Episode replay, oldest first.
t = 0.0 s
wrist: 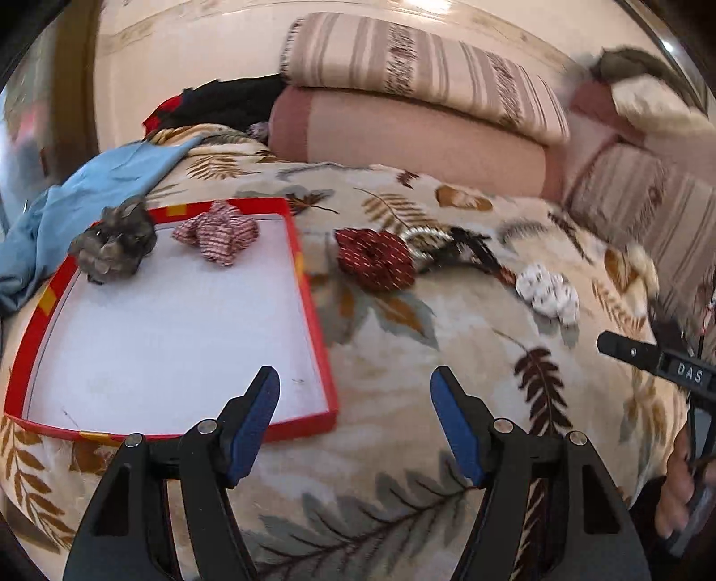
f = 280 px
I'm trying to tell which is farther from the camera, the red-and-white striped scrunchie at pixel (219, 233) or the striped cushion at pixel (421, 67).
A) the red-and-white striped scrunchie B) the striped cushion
B

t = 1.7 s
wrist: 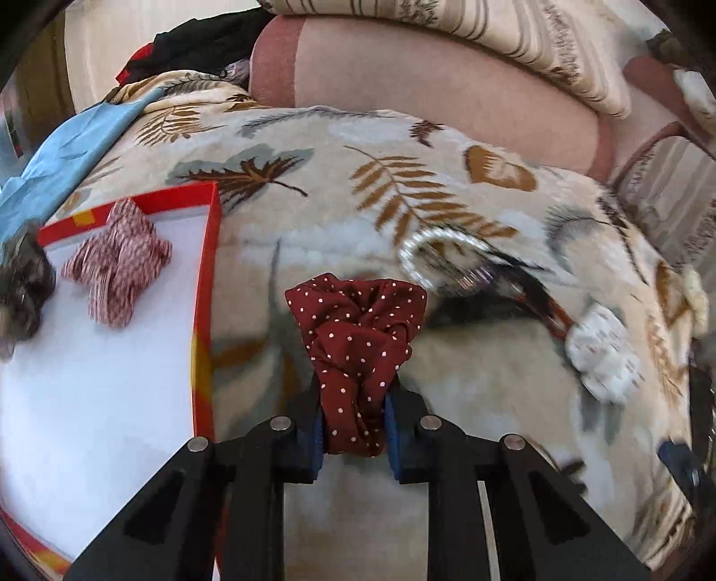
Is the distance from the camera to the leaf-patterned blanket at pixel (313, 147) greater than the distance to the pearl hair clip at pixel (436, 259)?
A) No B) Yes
B

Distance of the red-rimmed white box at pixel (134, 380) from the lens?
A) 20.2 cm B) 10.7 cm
B

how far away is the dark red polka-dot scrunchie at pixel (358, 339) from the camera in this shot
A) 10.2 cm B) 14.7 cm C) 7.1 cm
A

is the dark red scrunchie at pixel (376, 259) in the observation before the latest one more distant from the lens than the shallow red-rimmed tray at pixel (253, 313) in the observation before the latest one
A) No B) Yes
B

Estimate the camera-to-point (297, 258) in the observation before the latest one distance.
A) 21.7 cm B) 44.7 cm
A

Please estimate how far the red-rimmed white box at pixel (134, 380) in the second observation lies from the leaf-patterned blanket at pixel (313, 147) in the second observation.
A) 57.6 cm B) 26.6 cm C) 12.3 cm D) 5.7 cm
B

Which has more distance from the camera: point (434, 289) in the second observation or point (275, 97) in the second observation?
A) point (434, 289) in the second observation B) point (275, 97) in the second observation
B

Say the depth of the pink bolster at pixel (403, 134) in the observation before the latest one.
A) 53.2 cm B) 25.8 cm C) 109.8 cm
A

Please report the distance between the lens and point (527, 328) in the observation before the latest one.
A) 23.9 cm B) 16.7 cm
A

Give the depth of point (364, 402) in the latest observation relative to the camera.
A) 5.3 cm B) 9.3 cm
B

